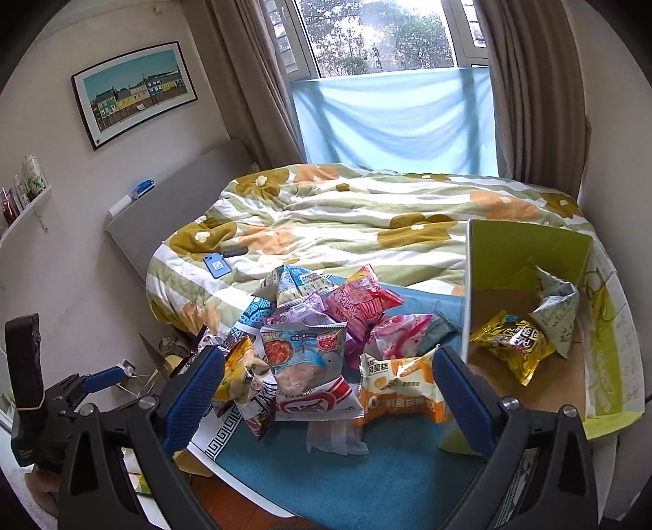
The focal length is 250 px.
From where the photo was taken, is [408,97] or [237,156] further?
[237,156]

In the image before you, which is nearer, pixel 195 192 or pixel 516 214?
pixel 516 214

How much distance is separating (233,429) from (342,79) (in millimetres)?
1567

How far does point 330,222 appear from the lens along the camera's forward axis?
96.3cm

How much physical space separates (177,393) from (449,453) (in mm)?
277

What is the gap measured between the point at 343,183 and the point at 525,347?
3.310ft

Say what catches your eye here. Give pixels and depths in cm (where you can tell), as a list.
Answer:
- flowered quilt (366, 228): 87.6 cm
- silver bag (558, 314)
- blue phone (217, 267): 87.5 cm
- window (387, 36)
- box (602, 326)
- yellow bag (513, 347): 22.3 cm

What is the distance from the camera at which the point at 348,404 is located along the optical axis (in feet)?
0.776

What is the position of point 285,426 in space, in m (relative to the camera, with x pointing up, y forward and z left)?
(-0.194, 0.282, 0.054)

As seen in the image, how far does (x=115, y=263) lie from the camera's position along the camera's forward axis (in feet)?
2.589

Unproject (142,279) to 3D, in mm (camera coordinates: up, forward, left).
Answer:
(-9, 895, 820)

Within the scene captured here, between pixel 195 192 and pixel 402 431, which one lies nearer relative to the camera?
pixel 402 431

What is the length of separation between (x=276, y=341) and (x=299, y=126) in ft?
4.742

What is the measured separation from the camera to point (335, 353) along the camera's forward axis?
25.1 centimetres

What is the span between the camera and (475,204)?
75.5 centimetres

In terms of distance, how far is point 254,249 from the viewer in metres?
0.935

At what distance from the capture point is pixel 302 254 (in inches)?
32.96

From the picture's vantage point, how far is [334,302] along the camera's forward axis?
361mm
